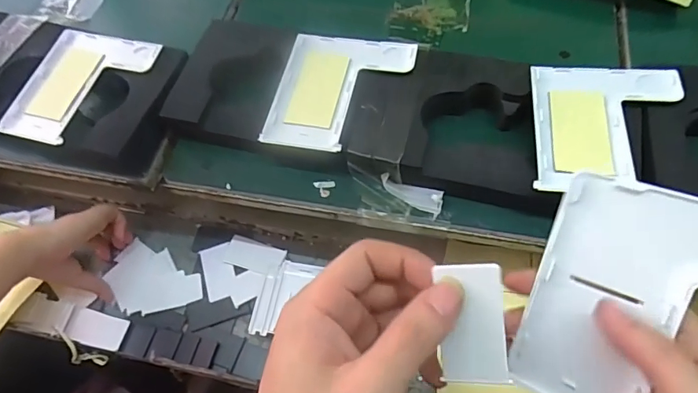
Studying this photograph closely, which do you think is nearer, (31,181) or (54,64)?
(54,64)

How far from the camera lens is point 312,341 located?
0.647 ft

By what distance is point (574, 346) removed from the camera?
24.1cm

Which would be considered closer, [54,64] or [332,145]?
[332,145]

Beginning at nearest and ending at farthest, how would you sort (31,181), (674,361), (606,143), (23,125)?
1. (674,361)
2. (606,143)
3. (23,125)
4. (31,181)

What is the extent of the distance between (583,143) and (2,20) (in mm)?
578

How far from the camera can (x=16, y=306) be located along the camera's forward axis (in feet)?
1.379

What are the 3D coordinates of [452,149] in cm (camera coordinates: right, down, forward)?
(8.6, -3.9, 37.3)

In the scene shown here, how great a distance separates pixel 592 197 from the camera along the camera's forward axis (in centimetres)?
23.3

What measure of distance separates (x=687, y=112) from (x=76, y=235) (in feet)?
1.723

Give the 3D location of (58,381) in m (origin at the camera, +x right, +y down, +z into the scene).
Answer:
(-0.418, 0.267, 0.648)

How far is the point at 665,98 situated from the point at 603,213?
0.188 meters

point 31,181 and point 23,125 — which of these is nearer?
point 23,125

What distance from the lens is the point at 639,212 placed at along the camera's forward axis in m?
0.224

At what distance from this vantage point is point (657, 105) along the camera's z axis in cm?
35.6

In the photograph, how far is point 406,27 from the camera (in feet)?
1.535

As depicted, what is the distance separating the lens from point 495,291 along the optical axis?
0.674 ft

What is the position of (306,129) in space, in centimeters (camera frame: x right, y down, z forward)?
(-3.6, -5.6, 37.5)

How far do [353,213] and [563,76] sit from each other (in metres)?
0.209

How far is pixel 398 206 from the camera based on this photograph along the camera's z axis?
0.371m

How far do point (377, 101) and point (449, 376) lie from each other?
0.239 meters

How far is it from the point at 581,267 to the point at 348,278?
127 millimetres

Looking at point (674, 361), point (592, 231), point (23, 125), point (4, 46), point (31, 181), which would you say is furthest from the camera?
point (31, 181)
